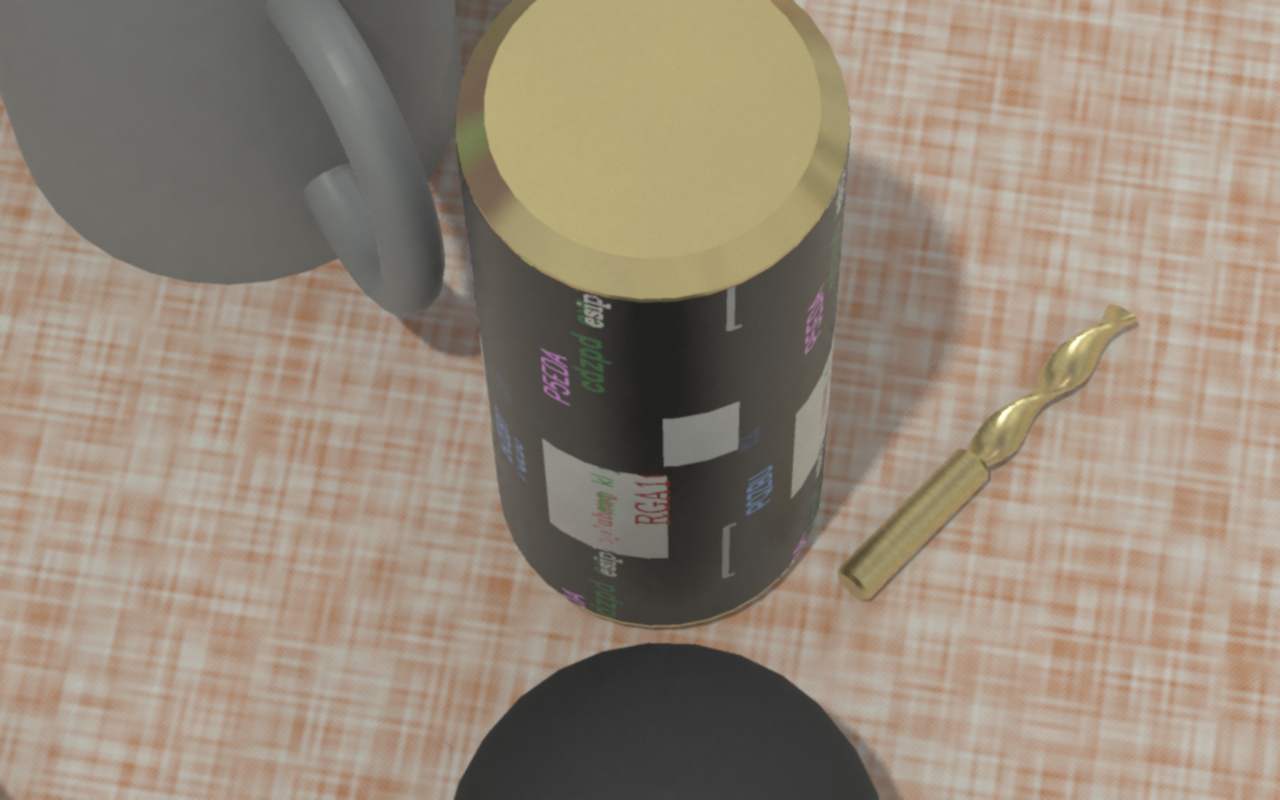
Looking at point <129, 85> and the can seen at <656, 290>, the one further back is point <129, 85>.
Looking at point <645, 104> and the mug seen at <242, 133>, the one further back is the mug seen at <242, 133>.
Looking at point <653, 258> and point <473, 327>, the one further back is point <473, 327>.
The distance between the lens and point <116, 797> is 62 centimetres.
The picture puts point <544, 497> at a depth of 59 centimetres.
The distance from the mug seen at <242, 133> to the can seen at <656, 290> is 12 centimetres.
Point <442, 137> appears at a camera distance of 66 centimetres.
